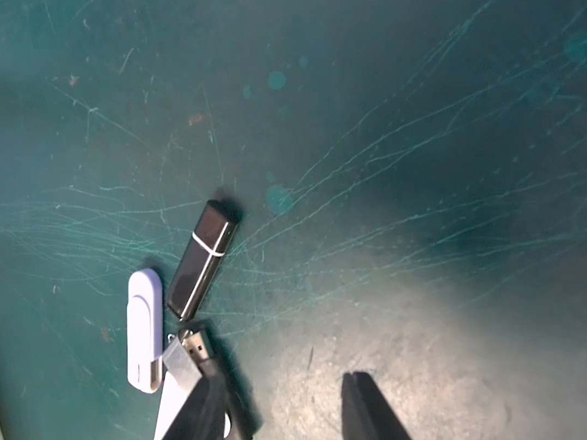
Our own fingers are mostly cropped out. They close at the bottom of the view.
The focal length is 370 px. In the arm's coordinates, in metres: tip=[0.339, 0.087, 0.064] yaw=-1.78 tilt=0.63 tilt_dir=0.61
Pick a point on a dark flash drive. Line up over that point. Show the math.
Dark flash drive: pixel (211, 238)
Going straight down, the gripper lands at: (345, 325)
Error right in the image ≈ -0.060 m
Error up in the image ≈ 0.029 m
Image right, in the arm's axes = (cos(yaw), sin(yaw)) = (cos(-1.78), sin(-1.78)) = (-0.208, -0.978)
Image up, in the arm's axes = (-sin(yaw), cos(yaw)) = (0.978, -0.208)
Move = error right · image right + error up · image up = -0.060 · (-0.208, -0.978) + 0.029 · (0.978, -0.208) = (0.041, 0.053) m
New position = tip + move = (0.339, 0.087) + (0.041, 0.053) = (0.380, 0.140) m
Distance to move = √(0.041² + 0.053²) = 0.067 m
Lined up already (within 0.02 m)? 0.067 ≥ 0.02, so no
